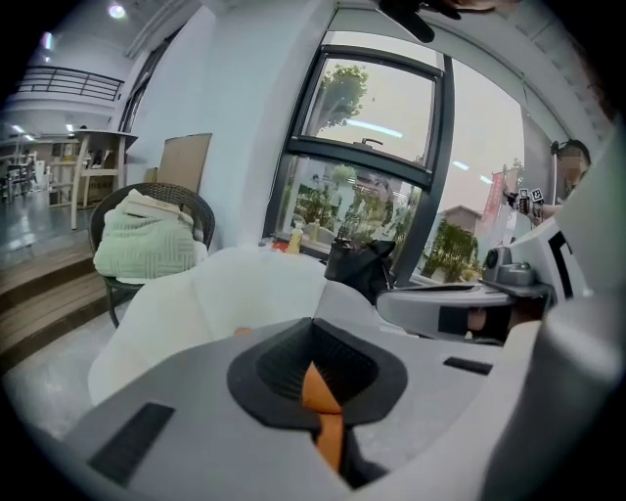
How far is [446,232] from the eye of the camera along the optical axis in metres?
0.730

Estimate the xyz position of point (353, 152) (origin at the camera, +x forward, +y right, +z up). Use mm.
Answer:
(726, 244, 536)

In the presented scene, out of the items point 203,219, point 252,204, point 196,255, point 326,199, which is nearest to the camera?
point 196,255

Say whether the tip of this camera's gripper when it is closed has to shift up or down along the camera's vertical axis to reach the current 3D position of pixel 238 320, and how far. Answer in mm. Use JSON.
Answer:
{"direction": "down", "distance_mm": 168}

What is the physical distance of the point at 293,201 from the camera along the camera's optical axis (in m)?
0.983

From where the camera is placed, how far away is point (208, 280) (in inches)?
14.97

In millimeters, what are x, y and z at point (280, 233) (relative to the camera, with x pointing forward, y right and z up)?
(1022, -211, 99)

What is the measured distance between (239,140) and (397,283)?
1168mm

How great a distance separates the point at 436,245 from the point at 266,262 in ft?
3.261

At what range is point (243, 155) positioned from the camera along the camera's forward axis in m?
0.596

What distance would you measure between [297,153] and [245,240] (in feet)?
2.083

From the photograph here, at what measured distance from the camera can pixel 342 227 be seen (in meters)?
0.939

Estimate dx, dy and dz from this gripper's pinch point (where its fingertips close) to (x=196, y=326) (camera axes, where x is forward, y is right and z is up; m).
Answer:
(0.207, -0.322, -0.165)

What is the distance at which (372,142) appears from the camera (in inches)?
28.17

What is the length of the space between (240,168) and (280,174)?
0.290 metres

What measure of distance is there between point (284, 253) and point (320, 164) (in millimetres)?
665

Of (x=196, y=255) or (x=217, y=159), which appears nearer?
(x=196, y=255)

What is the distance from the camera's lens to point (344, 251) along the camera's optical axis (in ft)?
2.108

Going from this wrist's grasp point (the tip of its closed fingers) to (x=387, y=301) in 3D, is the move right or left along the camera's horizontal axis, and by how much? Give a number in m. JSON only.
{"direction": "right", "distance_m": 0.059}

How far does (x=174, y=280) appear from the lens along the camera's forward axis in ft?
1.062

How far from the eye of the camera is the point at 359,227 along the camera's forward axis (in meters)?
0.909

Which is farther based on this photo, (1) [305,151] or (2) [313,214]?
(2) [313,214]

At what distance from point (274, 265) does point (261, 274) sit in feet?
0.174

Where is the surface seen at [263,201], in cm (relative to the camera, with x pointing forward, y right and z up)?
(81.8, -27.2, 27.1)

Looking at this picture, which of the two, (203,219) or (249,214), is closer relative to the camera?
(203,219)

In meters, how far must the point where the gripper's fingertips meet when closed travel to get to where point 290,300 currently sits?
0.385

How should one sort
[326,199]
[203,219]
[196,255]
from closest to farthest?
1. [196,255]
2. [203,219]
3. [326,199]
